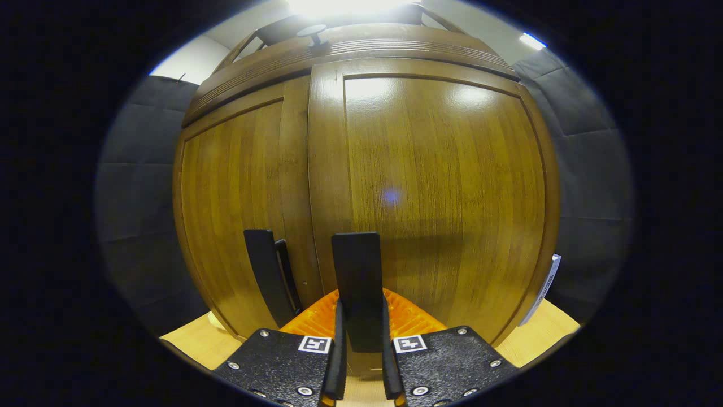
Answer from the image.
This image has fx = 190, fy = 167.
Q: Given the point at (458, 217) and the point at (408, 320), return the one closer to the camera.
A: The point at (408, 320).
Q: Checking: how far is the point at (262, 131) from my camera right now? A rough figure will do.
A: 154 millimetres.
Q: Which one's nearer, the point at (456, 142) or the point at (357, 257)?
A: The point at (357, 257).
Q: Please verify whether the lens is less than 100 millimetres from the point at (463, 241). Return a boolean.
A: False
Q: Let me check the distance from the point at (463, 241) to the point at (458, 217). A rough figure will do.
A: 26 millimetres.
